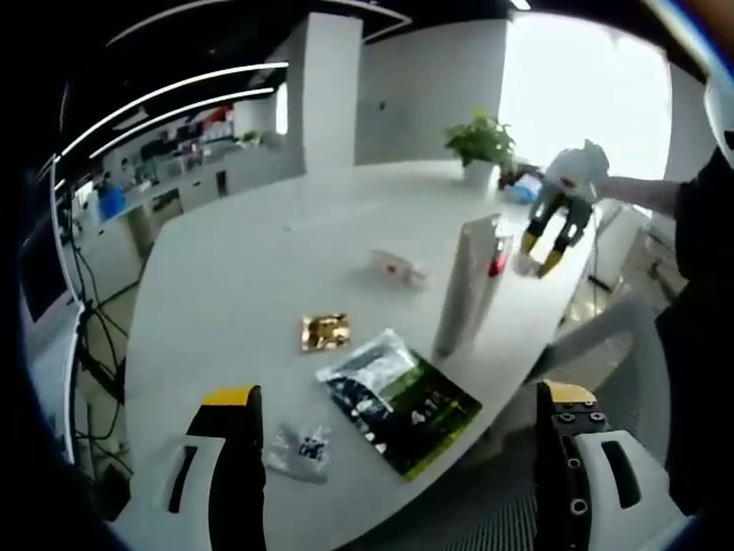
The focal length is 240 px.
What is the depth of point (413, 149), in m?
2.668
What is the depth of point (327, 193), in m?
0.809
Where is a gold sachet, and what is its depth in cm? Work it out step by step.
Position in the image: (326, 332)
Endpoints: (300, 335), (350, 330)
Size in pixels = √((350 − 300)² + (335 − 330)²) = 50 px
Actual size ≈ 6.9 cm
Distance from the camera = focal length × actual size / size in pixels = 240 × 6.9 / 50 = 33.1 cm
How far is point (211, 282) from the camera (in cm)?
38.7
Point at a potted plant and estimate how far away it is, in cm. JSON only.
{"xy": [482, 144], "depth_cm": 86.6}
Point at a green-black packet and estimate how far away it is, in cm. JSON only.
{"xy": [401, 396], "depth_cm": 24.5}
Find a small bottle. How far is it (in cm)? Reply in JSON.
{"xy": [397, 268], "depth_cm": 41.0}
